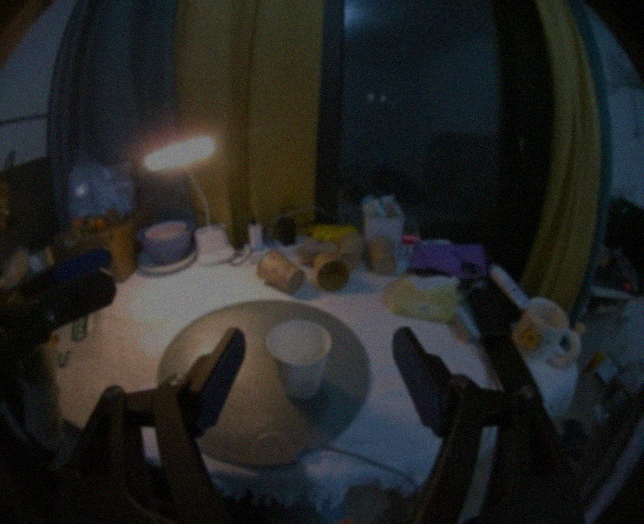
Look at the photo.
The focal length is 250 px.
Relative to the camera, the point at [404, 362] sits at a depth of 98 millimeters.
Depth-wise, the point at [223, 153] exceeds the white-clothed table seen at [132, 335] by 184 millimeters.
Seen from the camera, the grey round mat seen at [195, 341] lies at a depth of 358 millimeters.
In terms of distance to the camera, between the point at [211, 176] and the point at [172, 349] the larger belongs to the point at [211, 176].
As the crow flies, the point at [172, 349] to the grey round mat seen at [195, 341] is 42 millimeters.
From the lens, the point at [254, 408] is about 263 millimeters away.
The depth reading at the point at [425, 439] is 221 millimeters.
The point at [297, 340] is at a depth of 297 millimeters.
